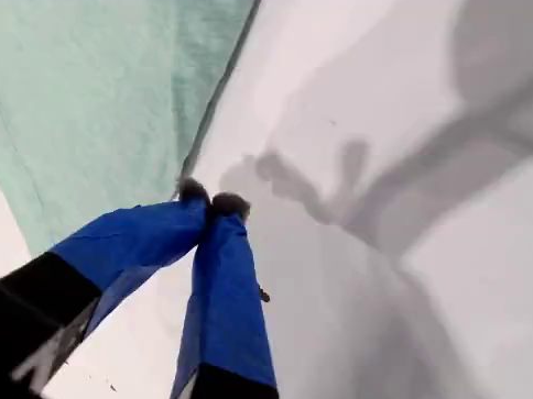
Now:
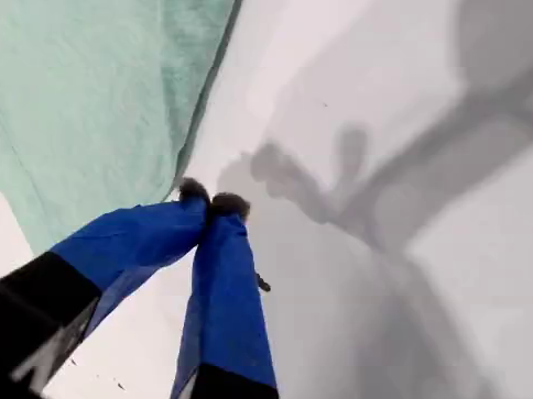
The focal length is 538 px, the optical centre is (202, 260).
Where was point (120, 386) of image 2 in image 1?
[113, 388]
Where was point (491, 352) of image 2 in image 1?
[488, 373]
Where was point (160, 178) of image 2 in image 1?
[163, 183]
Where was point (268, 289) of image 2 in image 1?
[267, 300]
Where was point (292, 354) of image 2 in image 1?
[290, 365]
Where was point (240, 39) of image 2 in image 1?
[251, 51]
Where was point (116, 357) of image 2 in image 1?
[111, 359]
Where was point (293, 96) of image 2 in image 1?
[302, 111]
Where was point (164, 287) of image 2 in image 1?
[163, 291]
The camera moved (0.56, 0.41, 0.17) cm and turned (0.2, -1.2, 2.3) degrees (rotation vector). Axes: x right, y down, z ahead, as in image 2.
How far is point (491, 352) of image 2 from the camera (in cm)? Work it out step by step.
Match in image 1: (488, 373)
Lens distortion: small
With the camera's turn undone = (488, 373) rotated by (-0.2, 1.2, -2.3) degrees = (507, 364)
Parallax in x = 507 - 491 = 16 px
Pixels from centre = 507 - 202 = 305 px
Depth = (focal length * move right - pixels from centre * move ahead) / parallax = (538 * 0.56 - 305 * 0.17) / 16 = (301.28 - 51.85) / 16 = 249.43 / 16 = 15.6 cm
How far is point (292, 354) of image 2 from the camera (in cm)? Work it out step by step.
Match in image 1: (290, 365)
Lens distortion: small
With the camera's turn undone = (290, 365) rotated by (-0.2, 1.2, -2.3) degrees = (306, 363)
Parallax in x = 306 - 292 = 14 px
Pixels from centre = 306 - 202 = 104 px
Depth = (focal length * move right - pixels from centre * move ahead) / parallax = (538 * 0.56 - 104 * 0.17) / 14 = (301.28 - 17.68) / 14 = 283.6 / 14 = 20.3 cm
